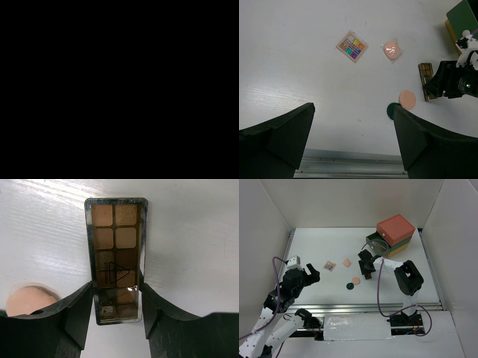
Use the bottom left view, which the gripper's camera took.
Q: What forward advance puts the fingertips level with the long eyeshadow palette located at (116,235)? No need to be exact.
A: 3 centimetres.
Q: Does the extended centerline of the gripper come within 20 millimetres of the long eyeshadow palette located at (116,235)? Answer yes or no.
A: No.
